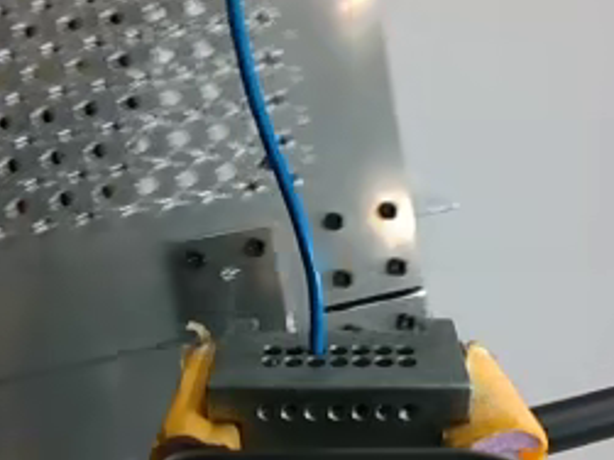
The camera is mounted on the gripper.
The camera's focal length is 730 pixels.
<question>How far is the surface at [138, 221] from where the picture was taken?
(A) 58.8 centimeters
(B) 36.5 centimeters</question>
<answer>B</answer>
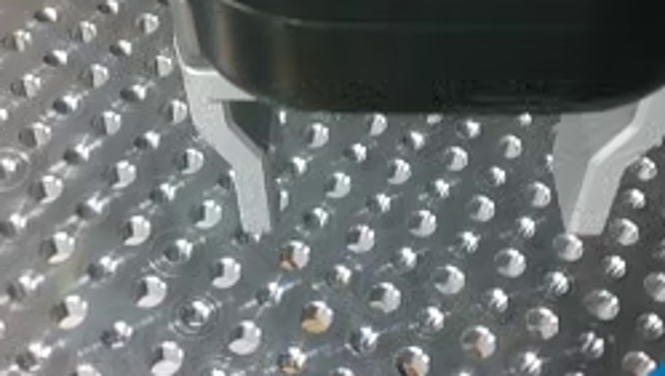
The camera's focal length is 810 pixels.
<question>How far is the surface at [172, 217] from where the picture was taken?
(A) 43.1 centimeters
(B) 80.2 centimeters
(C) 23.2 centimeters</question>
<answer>C</answer>
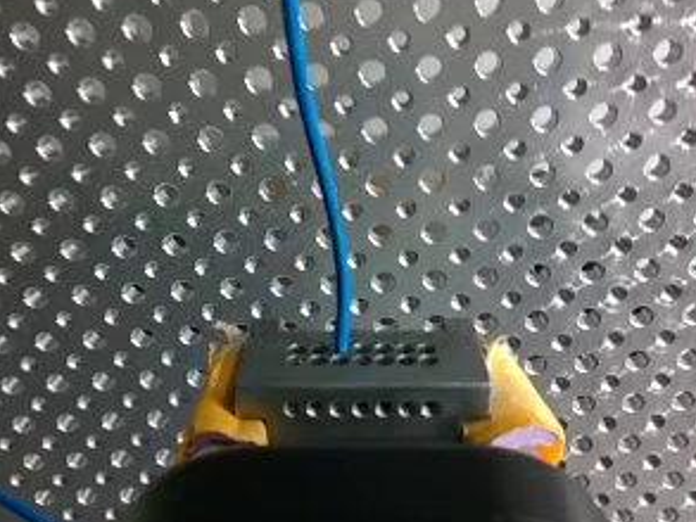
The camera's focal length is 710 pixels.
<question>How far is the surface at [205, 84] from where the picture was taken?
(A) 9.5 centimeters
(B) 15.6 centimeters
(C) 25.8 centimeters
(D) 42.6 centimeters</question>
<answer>C</answer>
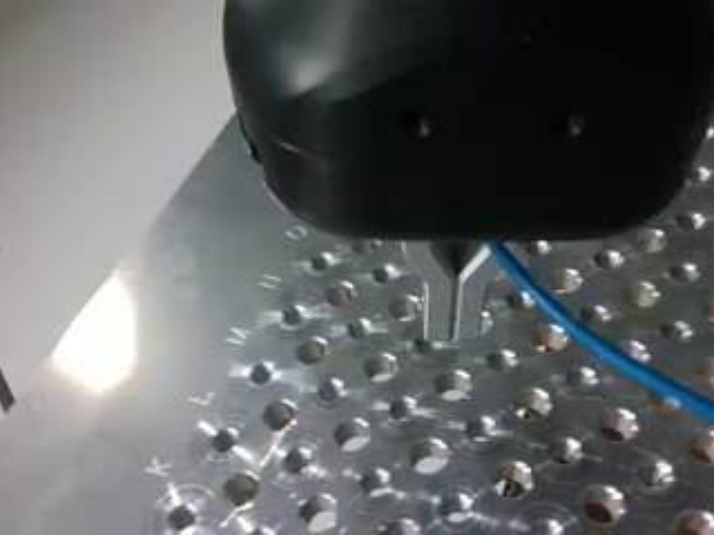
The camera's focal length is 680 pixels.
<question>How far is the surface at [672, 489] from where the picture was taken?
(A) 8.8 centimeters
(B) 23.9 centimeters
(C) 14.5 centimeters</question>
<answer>C</answer>
